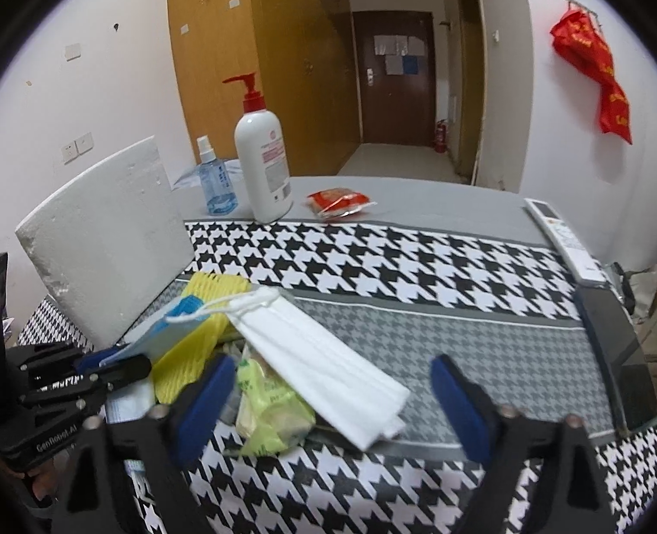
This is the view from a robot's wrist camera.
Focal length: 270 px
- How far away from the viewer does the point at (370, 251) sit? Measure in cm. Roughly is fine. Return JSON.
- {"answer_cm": 27}
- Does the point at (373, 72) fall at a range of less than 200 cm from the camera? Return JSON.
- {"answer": false}
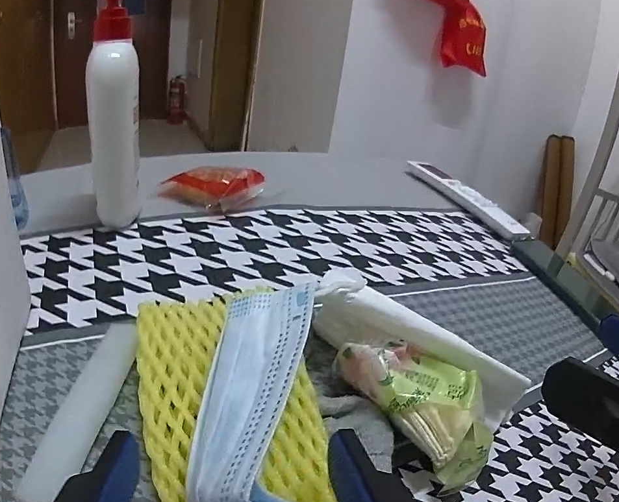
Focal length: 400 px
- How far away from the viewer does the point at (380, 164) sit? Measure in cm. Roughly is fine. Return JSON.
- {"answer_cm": 55}
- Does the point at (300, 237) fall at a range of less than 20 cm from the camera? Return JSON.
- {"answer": false}
